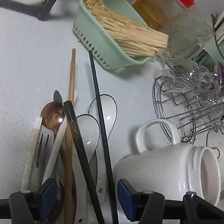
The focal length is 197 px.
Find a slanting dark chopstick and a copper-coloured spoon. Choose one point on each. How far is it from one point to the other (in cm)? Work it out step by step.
Slanting dark chopstick: at (85, 167), depth ~ 21.9 cm
Copper-coloured spoon: at (53, 115), depth ~ 21.8 cm
Offset in the image plane ~ 6.8 cm
Depth offset = 21.9 - 21.8 = 0.1 cm
Distance = sqrt(offset in the image plane**2 + depth offset**2) = sqrt(6.8**2 + 0.1**2) = 6.8 cm
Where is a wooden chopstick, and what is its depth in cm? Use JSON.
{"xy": [72, 78], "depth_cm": 25.1}
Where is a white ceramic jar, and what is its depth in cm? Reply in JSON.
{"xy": [173, 171], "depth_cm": 17.7}
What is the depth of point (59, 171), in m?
0.205
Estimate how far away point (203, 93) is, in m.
0.341
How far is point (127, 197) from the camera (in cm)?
11.9
